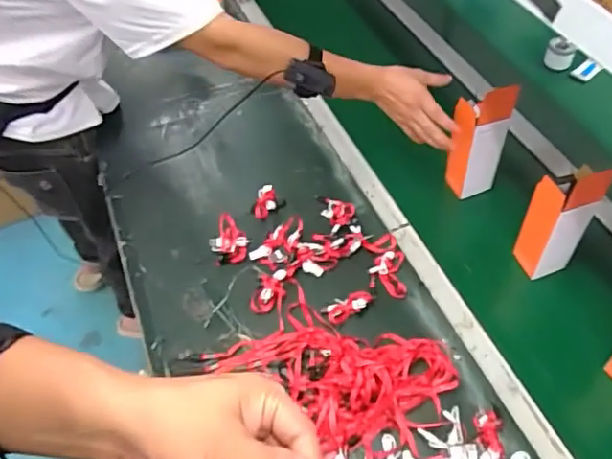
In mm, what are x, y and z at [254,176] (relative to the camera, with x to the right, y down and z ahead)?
(-95, -103, 1047)

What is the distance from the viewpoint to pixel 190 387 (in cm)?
36.5

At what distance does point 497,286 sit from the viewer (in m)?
1.00

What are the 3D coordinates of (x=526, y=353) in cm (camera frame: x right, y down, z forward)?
(39.5, 22.0, 95.1)

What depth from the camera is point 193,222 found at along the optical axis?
3.256 feet

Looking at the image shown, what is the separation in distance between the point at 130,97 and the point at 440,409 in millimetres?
906

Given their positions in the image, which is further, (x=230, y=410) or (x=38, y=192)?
(x=38, y=192)

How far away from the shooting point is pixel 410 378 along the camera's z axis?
75.8cm

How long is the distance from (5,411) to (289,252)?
0.56 metres

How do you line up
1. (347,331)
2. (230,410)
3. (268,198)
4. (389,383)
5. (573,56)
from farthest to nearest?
(573,56), (268,198), (347,331), (389,383), (230,410)

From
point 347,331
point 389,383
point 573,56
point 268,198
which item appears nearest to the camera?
point 389,383

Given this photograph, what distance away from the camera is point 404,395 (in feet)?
2.44

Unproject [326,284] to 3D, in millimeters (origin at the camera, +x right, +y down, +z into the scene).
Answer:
(35, 84, 872)

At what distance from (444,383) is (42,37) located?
77.7 centimetres

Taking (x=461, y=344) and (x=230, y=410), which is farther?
(x=461, y=344)

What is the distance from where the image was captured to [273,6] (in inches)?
72.90

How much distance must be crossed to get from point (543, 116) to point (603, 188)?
0.57 m

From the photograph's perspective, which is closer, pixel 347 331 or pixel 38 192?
pixel 347 331

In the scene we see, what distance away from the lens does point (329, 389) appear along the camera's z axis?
0.72 metres

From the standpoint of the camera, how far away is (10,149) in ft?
3.45

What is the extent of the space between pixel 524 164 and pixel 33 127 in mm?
887

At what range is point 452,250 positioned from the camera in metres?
1.06

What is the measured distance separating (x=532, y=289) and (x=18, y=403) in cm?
82.9
